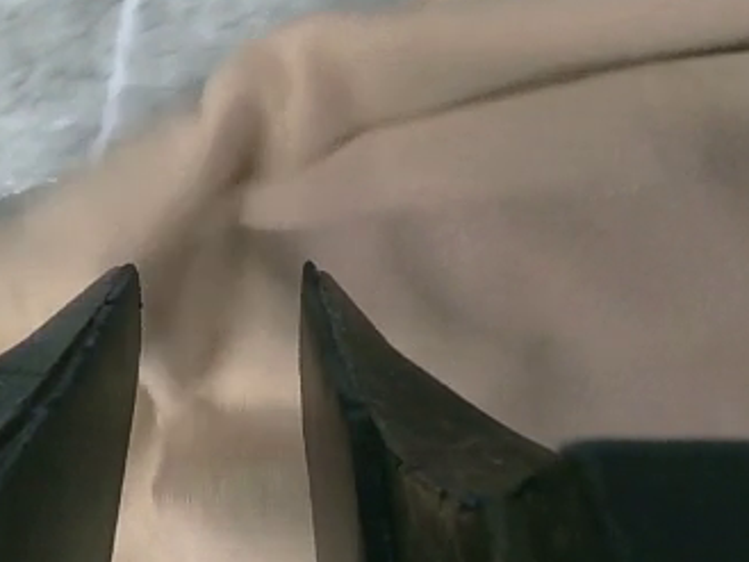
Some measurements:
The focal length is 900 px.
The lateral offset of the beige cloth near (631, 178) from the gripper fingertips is 7.3 cm right.
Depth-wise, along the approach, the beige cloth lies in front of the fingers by 2.0 cm.
